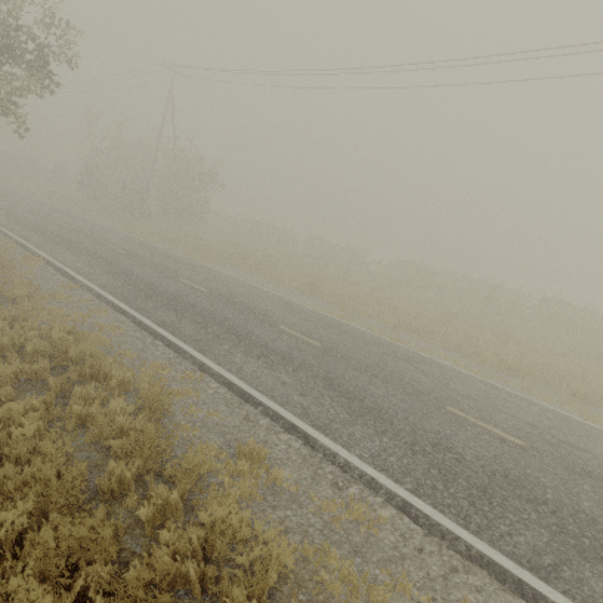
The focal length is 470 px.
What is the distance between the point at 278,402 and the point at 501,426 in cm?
462

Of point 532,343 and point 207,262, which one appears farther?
point 207,262

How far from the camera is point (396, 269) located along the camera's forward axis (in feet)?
101

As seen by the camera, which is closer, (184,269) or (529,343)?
(184,269)

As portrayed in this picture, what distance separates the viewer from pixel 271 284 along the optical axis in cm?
2116

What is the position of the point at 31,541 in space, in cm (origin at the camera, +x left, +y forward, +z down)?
(277, 471, 244)

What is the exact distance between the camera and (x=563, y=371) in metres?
16.5

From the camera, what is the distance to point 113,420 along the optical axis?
6.82 meters

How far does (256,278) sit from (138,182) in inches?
992

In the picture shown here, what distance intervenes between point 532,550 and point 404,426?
2856 millimetres

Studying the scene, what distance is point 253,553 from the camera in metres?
4.78

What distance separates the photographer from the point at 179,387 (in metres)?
8.70

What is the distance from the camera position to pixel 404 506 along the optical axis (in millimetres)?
7015

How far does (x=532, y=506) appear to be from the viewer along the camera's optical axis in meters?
7.66

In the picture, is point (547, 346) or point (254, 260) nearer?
point (547, 346)

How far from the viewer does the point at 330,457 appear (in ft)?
25.5

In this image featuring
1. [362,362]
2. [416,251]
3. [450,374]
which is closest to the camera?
[362,362]

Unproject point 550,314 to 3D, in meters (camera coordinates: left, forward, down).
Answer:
(-12.21, 25.73, 0.47)

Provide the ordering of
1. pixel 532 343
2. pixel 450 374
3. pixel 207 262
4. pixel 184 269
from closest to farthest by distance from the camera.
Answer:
pixel 450 374 < pixel 184 269 < pixel 532 343 < pixel 207 262

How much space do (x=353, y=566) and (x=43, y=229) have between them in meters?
20.3

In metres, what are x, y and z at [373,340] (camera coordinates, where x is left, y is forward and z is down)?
(-2.06, 14.82, 1.11)

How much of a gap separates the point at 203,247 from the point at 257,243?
10.1m
